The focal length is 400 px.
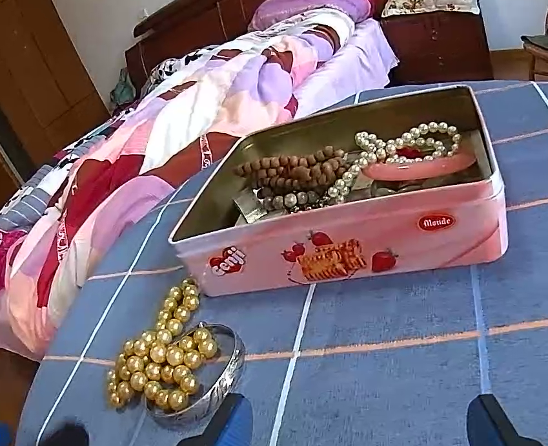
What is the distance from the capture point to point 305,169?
0.863ft

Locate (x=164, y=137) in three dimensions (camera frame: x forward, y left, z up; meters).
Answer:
(0.916, 0.267, 0.209)

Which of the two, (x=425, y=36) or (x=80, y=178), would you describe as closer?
(x=80, y=178)

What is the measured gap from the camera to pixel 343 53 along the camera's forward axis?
1.45m

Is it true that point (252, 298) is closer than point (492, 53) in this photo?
Yes

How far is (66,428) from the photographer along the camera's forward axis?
15.1 cm

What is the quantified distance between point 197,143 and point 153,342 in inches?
23.18

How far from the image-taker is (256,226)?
0.689ft

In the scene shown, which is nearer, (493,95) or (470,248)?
(470,248)

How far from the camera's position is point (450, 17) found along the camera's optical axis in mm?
1655

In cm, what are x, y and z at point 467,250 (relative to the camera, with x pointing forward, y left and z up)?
(17.8, -9.4, -1.1)

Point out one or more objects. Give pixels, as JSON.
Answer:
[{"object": "white pearl string", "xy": [419, 139]}]

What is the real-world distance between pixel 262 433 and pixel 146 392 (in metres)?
0.08

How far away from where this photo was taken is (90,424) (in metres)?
0.21

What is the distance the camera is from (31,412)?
0.24 m

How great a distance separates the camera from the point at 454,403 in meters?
0.13

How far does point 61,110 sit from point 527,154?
3.57 meters

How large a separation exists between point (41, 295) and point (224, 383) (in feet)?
2.58
